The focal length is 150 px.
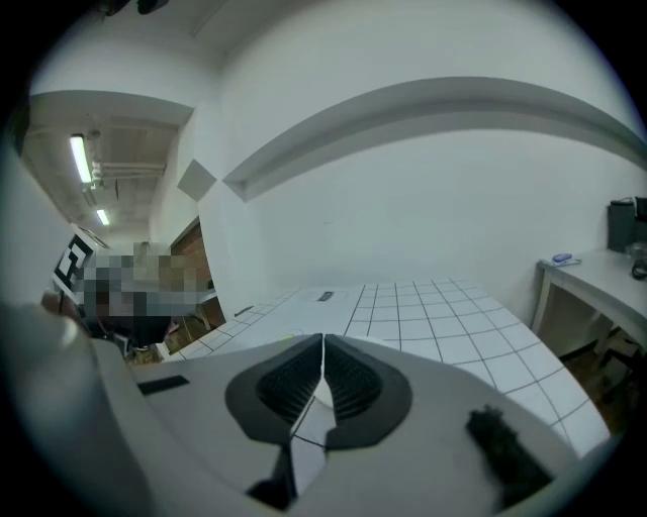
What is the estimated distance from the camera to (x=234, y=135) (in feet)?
2.196

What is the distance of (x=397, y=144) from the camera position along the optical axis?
491 mm

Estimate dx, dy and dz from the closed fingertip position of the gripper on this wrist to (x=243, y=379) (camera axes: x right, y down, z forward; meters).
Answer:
(-0.025, -0.006, -0.060)

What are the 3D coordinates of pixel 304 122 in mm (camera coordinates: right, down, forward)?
(-81, -554, 498)

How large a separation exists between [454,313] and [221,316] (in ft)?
6.650

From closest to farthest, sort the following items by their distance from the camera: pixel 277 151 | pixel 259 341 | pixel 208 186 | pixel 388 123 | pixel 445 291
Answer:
pixel 259 341 < pixel 445 291 < pixel 388 123 < pixel 277 151 < pixel 208 186

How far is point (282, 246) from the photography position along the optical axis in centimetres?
85.9

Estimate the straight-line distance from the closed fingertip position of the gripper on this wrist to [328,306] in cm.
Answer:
37.7

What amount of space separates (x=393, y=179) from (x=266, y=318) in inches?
27.14

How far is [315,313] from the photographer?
43.7 cm

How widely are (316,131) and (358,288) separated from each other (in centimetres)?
70.9

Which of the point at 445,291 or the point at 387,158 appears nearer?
the point at 445,291

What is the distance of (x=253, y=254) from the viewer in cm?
95.6

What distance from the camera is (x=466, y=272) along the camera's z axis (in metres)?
0.478

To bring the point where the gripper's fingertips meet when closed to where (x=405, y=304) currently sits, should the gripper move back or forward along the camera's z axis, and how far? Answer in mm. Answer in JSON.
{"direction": "forward", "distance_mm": 271}

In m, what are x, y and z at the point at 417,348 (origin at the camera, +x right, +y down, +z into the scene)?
(0.161, 0.159, 0.220)

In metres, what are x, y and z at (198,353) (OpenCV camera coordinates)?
(-0.316, 0.240, 0.278)

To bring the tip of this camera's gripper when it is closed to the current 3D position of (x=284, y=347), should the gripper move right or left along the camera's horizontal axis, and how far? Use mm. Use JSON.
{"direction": "left", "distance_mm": 18}

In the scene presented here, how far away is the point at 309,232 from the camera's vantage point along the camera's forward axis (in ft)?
2.488

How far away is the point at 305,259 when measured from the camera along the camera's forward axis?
804 mm

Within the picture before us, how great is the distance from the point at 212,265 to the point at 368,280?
3.492 ft

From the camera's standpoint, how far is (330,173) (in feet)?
2.110

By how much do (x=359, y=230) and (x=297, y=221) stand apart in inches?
12.87

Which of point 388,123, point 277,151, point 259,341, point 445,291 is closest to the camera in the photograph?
point 259,341

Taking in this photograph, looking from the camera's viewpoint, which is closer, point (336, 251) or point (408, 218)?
point (408, 218)

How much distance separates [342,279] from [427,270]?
0.381 meters

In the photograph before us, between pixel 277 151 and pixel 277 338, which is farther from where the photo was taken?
pixel 277 151
